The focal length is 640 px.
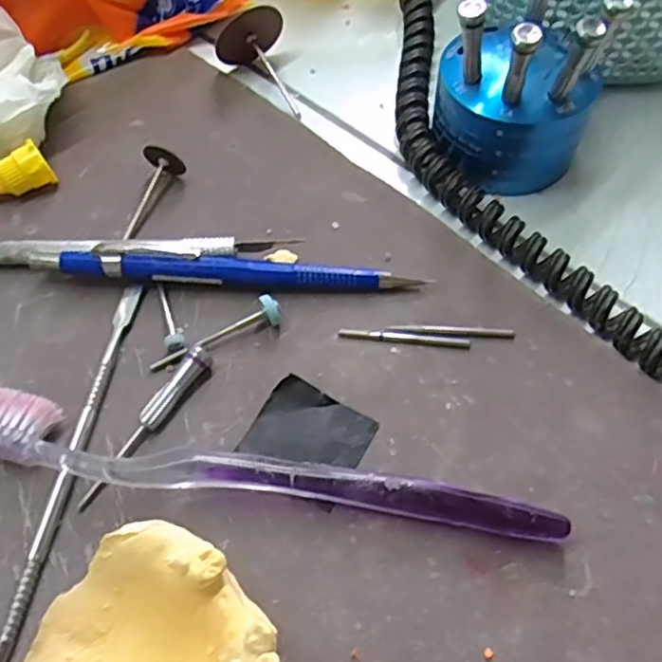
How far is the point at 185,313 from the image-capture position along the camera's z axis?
226 mm

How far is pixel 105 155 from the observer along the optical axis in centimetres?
26.8

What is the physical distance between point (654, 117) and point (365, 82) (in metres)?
0.127

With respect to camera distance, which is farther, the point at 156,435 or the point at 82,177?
the point at 82,177

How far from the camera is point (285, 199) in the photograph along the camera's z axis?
252 mm

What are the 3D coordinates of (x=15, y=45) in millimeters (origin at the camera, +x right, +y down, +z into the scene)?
(-133, -120, 271)

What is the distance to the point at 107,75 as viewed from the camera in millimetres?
293

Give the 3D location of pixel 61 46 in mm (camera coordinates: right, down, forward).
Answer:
(-121, -128, 288)

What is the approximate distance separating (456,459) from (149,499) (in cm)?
9.3

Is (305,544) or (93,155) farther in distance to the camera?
(93,155)

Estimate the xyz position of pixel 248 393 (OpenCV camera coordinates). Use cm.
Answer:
(-2.7, 2.0, 20.8)

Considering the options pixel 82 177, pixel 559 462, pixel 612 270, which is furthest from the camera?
pixel 82 177

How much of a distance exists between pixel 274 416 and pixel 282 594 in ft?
0.173

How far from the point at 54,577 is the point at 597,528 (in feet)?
0.507

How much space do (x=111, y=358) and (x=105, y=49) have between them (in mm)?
164

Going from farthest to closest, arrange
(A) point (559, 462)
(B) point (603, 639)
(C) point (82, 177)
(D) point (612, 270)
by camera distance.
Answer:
(C) point (82, 177), (D) point (612, 270), (A) point (559, 462), (B) point (603, 639)

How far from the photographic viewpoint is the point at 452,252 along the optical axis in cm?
23.3

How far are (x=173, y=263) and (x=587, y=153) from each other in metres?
0.173

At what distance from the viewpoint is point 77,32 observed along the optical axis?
29.0 centimetres

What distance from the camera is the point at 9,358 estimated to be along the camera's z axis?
0.216 metres

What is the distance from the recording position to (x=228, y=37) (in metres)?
0.284

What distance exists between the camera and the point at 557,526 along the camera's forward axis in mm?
175
